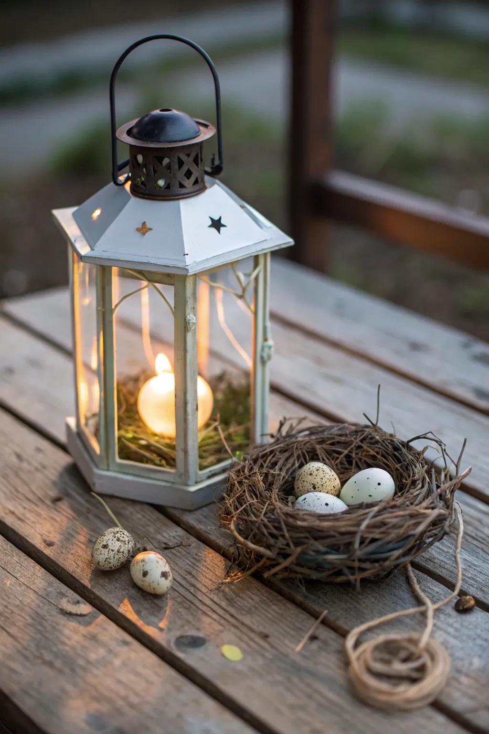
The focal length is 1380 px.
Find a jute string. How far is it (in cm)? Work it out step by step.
Position in the image: (402, 653)
Edges: (375, 706), (460, 511)
Size in the image = sqrt((460 - 375)**2 + (706 - 511)**2) = 213 px
True size ~ 13.4 cm
Depth = focal length * true size / size in the image = 1380 * 13.4 / 213 = 86.8 cm
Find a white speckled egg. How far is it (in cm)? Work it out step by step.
Position in the image: (368, 487)
Edges: (339, 494), (393, 480)
Size in the image = sqrt((393 - 339)**2 + (494 - 480)**2) = 56 px
True size ~ 3.8 cm
Depth = focal length * true size / size in the image = 1380 * 3.8 / 56 = 93.6 cm
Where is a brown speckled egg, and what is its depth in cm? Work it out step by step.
Position in the image: (316, 479)
Edges: (295, 479), (339, 480)
Size in the image = sqrt((339 - 295)**2 + (480 - 479)**2) = 44 px
True size ~ 3.0 cm
Depth = focal length * true size / size in the image = 1380 * 3.0 / 44 = 94.1 cm
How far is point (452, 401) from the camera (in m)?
1.20
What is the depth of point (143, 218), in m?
0.96
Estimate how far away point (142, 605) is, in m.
0.93
